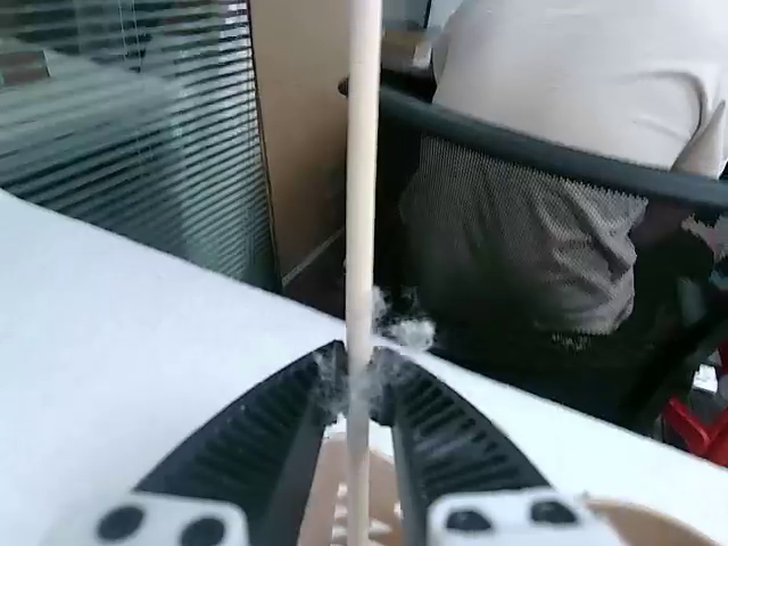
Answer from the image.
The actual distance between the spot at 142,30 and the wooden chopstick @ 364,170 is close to 924 millimeters.
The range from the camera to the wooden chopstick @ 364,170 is 117 millimeters.
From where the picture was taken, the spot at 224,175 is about 1102 millimeters away.
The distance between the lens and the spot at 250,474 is 87 millimeters.
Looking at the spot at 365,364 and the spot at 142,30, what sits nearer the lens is the spot at 365,364.
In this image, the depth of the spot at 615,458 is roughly 381 millimeters.
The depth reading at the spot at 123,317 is 435 millimeters.
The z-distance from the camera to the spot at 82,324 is 422 millimeters.
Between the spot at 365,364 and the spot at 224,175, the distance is 1050 millimeters.
